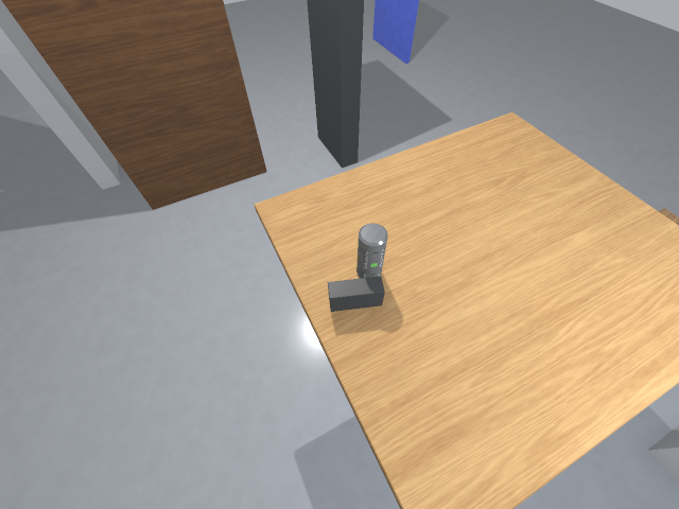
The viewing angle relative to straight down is 35°.
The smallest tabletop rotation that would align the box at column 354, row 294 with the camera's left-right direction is 7°.
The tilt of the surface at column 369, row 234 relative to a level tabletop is 1°.
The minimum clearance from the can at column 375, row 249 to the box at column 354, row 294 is 0.020m.
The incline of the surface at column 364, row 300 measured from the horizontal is 90°.
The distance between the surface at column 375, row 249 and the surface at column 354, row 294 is 0.091m.
